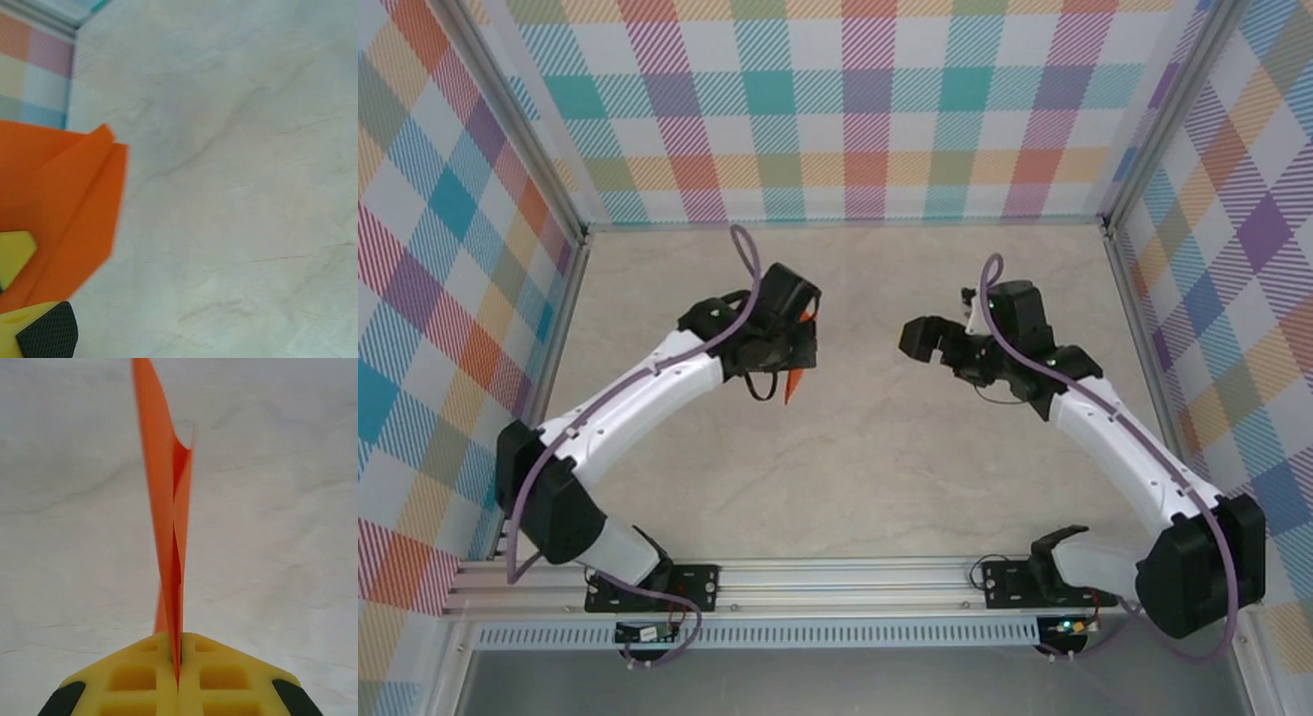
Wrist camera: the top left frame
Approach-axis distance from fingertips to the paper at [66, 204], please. 14.5 centimeters
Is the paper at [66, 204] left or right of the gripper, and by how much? 12.2 centimeters to the left
